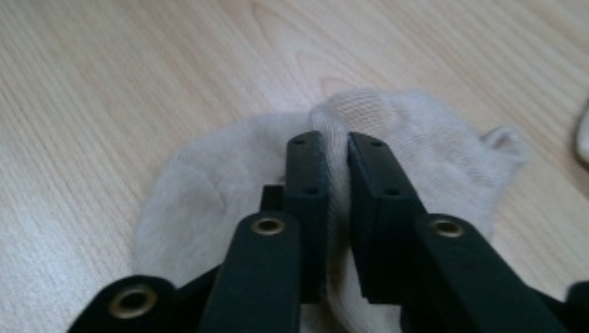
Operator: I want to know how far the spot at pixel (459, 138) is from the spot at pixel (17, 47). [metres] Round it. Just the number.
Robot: 0.16
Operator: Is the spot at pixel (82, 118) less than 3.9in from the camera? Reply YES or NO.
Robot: NO
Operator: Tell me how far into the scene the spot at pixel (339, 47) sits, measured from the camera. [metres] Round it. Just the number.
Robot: 0.16
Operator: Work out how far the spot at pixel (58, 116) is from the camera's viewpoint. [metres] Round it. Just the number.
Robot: 0.13
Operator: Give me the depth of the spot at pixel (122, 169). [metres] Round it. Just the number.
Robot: 0.12
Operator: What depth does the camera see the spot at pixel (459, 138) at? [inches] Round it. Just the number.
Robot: 5
